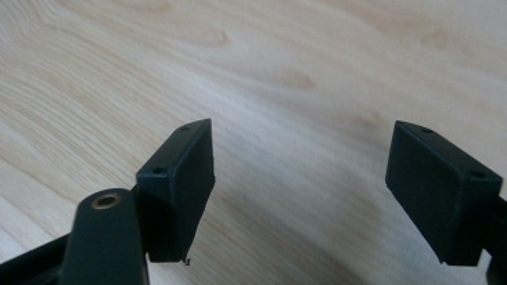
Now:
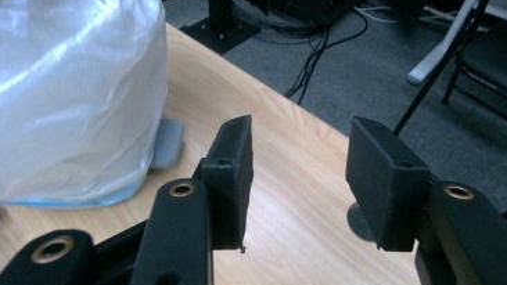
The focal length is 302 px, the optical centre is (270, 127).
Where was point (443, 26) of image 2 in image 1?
out of view
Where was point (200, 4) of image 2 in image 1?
out of view
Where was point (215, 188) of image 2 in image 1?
on the gripper
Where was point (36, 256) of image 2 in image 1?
on the gripper
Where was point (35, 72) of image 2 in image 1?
out of view
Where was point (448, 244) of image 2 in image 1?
on the gripper
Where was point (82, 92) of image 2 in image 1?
out of view
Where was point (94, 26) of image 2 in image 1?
out of view
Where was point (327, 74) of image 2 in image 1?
out of view
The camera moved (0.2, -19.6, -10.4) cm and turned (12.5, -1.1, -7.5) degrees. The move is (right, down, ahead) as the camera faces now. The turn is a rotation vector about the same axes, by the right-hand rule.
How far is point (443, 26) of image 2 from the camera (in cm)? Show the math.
Same point in image 1: out of view, so can't triangulate
Estimated depth: about 170.1 cm
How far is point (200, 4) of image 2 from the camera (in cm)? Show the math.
Same point in image 1: out of view, so can't triangulate
Estimated depth: about 178.2 cm
